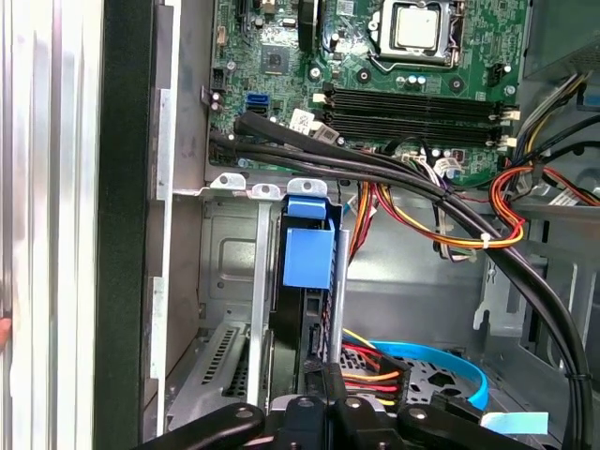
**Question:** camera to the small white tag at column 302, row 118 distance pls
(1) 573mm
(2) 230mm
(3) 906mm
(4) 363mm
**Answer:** (2)

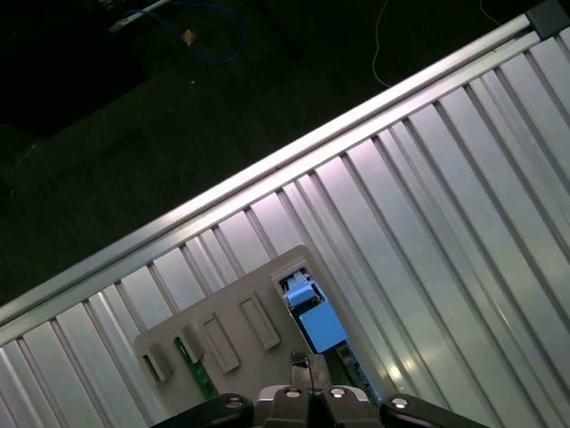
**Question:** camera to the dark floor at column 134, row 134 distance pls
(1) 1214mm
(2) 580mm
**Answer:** (1)

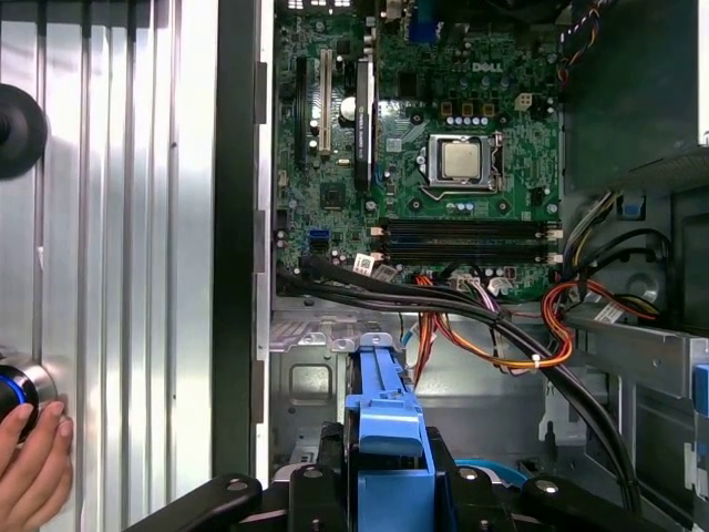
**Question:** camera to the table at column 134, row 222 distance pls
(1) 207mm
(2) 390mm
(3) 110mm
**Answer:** (2)

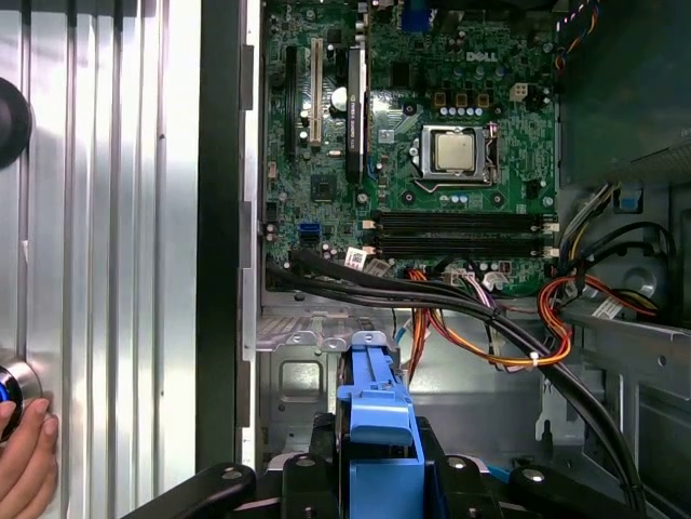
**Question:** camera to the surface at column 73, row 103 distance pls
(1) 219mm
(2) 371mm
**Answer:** (2)

